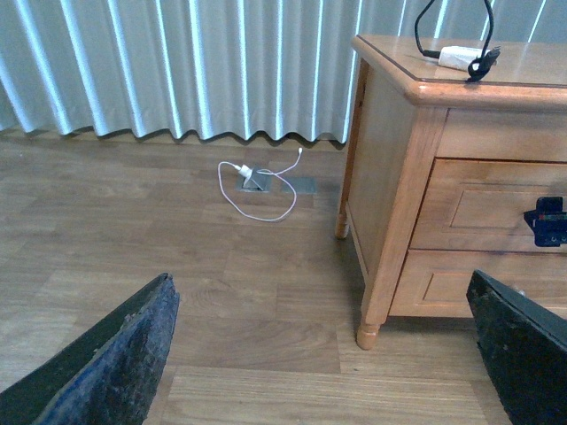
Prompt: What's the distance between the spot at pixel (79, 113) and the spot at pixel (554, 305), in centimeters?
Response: 167.8 centimeters

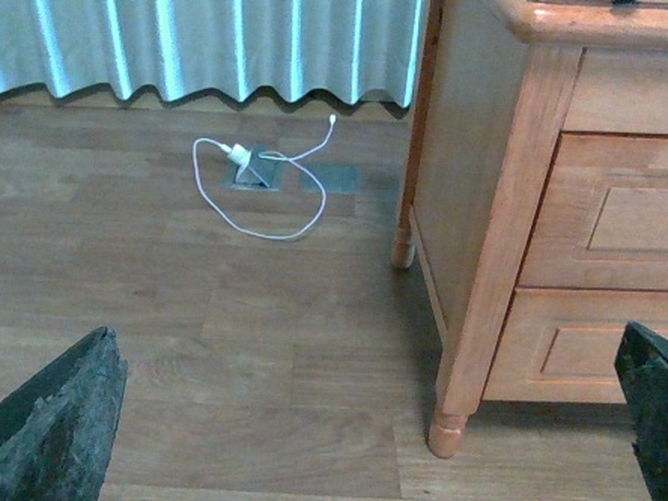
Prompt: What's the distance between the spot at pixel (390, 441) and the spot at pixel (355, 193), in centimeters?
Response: 58.9 centimeters

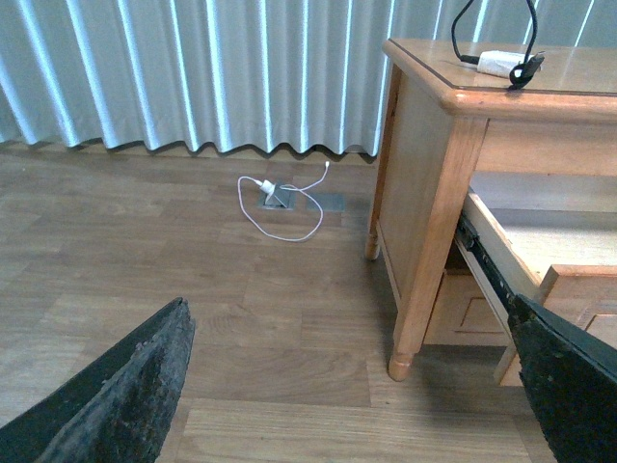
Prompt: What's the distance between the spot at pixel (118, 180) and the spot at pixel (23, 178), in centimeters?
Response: 32.0 centimeters

